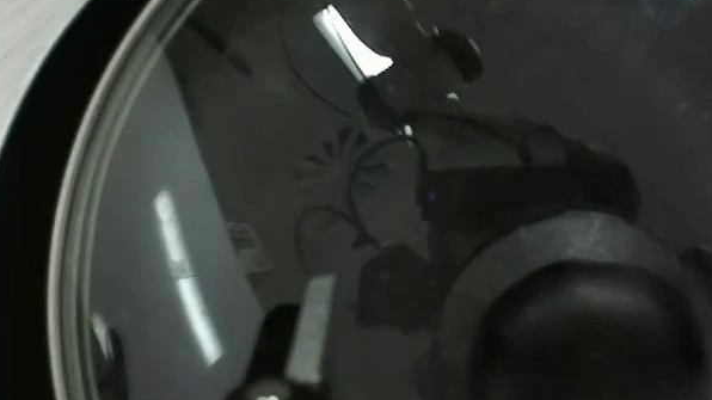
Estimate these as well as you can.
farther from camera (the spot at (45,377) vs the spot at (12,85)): the spot at (12,85)
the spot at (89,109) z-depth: 21.6cm
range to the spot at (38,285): 23.4cm
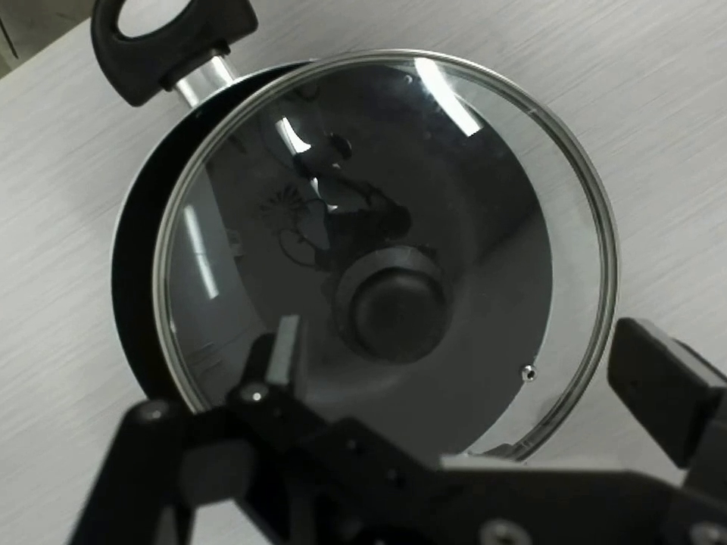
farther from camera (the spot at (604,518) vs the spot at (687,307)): the spot at (687,307)
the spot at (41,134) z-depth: 38.5cm
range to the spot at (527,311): 30.4cm
